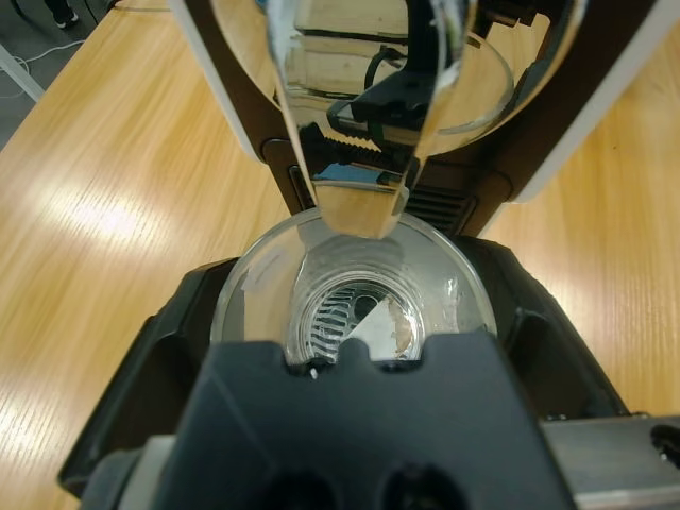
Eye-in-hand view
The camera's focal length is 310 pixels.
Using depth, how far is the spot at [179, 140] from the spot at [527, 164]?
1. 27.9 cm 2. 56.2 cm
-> 1. 27.9 cm
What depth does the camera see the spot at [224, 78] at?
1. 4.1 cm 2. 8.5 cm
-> 2. 8.5 cm
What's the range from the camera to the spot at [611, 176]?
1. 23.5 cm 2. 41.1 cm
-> 1. 23.5 cm
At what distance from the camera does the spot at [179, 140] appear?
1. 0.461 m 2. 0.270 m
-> 2. 0.270 m
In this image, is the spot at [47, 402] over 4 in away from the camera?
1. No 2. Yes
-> 2. Yes
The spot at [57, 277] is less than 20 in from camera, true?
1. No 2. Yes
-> 2. Yes
